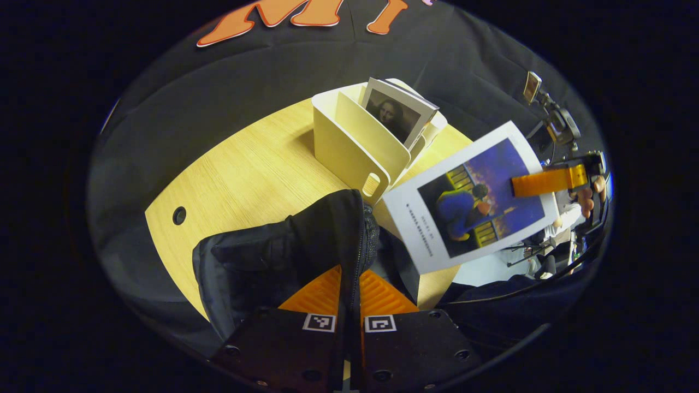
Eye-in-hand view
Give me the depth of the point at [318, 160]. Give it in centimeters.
Approximately 43.7 centimeters.
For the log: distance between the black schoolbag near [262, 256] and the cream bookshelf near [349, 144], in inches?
Somewhere around 10.8 inches.
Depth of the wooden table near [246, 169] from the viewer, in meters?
That's 0.395 meters.
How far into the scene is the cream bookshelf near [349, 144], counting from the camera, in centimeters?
Maybe 29.8 centimeters.
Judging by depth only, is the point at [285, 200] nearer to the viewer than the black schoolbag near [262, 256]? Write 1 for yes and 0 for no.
0
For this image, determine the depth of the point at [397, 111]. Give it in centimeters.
That's 30.7 centimeters.
